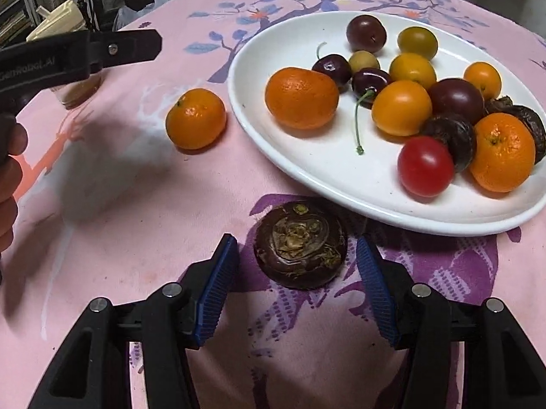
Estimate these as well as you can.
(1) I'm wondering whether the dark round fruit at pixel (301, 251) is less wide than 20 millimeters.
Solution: no
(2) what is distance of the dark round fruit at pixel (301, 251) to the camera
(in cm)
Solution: 10.4 centimeters
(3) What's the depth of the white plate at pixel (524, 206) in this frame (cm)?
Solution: 9.9 centimeters
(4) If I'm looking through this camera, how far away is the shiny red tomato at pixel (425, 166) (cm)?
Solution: 11.5 centimeters
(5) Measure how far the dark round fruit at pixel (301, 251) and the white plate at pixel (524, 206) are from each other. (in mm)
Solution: 117 millimeters
